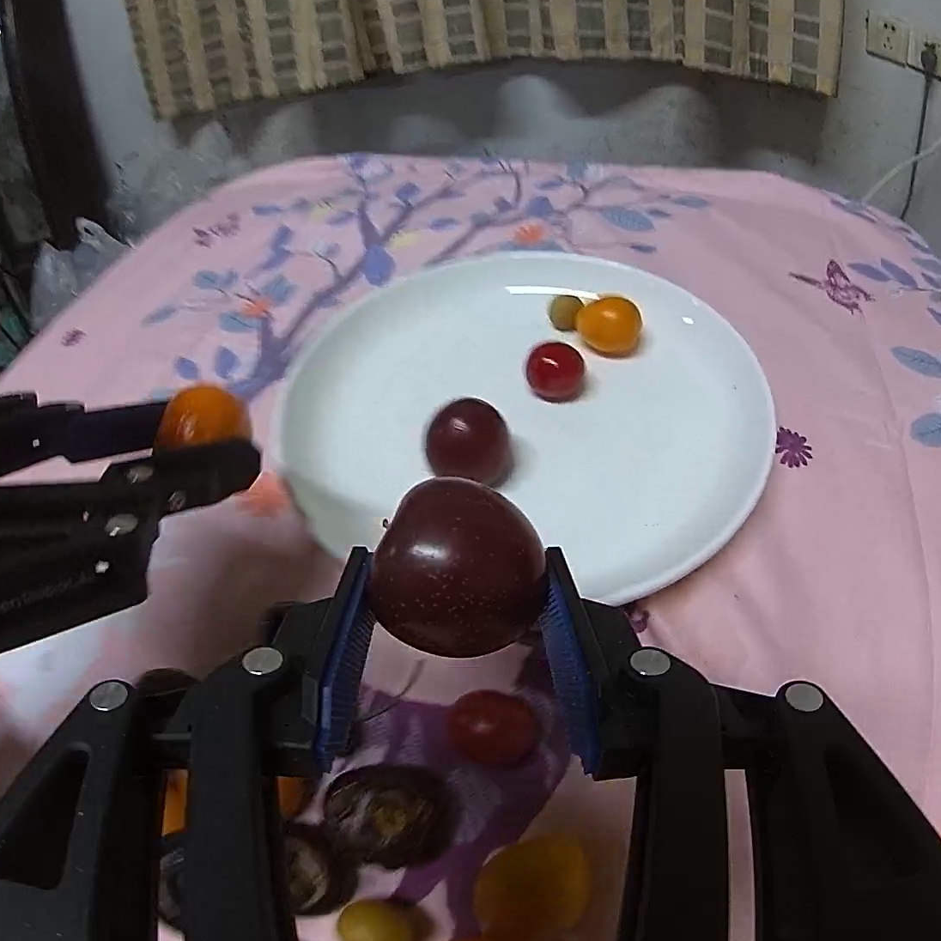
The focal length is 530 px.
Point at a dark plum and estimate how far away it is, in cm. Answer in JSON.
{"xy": [456, 566], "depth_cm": 10.1}
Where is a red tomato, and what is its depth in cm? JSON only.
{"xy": [492, 726], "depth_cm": 16.2}
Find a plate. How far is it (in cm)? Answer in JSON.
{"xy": [670, 463], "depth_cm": 24.8}
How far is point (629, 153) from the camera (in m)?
0.857
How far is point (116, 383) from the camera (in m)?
0.361
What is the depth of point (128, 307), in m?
0.442
